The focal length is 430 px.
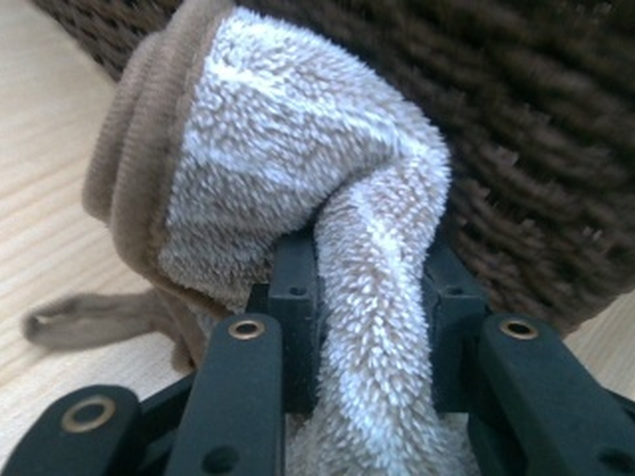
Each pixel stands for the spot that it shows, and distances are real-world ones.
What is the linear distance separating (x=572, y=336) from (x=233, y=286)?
0.436 ft

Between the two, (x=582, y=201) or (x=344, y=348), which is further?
(x=582, y=201)

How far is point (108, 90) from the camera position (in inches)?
8.61

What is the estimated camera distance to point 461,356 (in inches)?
3.13

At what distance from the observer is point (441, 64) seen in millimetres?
101

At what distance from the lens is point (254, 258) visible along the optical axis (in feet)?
0.320

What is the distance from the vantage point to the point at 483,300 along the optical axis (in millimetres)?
78

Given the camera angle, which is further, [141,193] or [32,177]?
[32,177]

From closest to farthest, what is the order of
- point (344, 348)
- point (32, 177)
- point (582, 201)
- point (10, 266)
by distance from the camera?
point (344, 348) → point (582, 201) → point (10, 266) → point (32, 177)

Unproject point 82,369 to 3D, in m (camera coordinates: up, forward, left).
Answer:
(-0.043, 0.139, 0.077)

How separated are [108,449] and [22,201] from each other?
16.0 centimetres

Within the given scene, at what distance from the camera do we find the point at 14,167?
184 mm

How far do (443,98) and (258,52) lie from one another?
4.3 cm

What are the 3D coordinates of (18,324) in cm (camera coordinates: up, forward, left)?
(-2.9, 14.5, 10.2)

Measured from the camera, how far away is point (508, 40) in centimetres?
8.8

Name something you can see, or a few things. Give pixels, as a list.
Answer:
- thin brown strand (86, 318)

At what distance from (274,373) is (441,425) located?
0.033 m

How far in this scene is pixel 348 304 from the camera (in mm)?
79
